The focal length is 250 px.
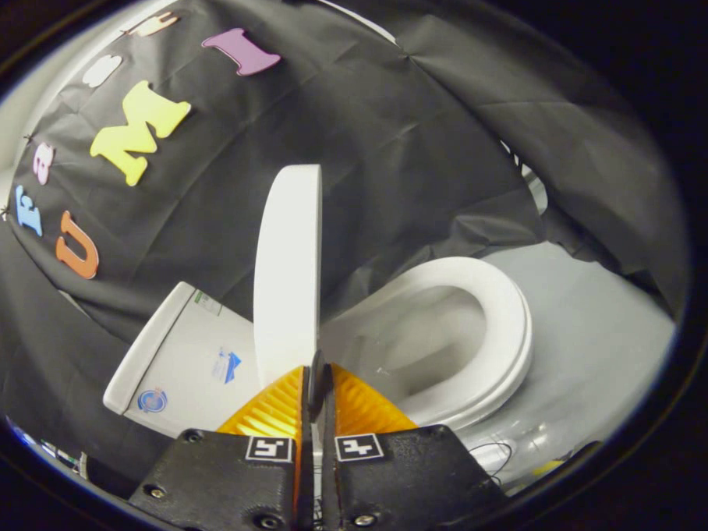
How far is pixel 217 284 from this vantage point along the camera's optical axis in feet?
3.128

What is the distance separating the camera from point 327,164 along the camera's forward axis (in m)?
0.809

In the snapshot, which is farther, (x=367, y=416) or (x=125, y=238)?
(x=125, y=238)

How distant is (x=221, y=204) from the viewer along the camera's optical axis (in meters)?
0.756

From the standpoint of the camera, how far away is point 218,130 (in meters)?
0.597

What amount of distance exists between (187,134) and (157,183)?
0.742 ft

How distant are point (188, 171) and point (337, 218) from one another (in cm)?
57.6

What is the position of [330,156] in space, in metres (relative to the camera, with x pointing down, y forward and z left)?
(-0.433, 0.792, 0.070)

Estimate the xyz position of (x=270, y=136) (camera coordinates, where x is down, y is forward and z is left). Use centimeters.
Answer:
(-48.8, 68.2, 25.5)

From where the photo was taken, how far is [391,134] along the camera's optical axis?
2.517ft

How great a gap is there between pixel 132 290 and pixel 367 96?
1341 millimetres

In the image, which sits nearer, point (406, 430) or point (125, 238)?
point (406, 430)

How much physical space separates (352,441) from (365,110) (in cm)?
93.3

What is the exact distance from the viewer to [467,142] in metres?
0.698

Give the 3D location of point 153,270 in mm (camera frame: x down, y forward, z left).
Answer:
(20, 801, 822)

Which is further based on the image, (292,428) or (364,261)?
(364,261)

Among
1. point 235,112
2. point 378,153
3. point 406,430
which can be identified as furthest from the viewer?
point 378,153

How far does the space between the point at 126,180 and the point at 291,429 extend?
99.2 centimetres

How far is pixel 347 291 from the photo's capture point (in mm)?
958

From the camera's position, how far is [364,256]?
100.4cm

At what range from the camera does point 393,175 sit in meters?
0.850

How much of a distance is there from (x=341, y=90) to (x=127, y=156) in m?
0.790

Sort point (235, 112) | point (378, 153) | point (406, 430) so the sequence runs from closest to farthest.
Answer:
point (406, 430)
point (235, 112)
point (378, 153)
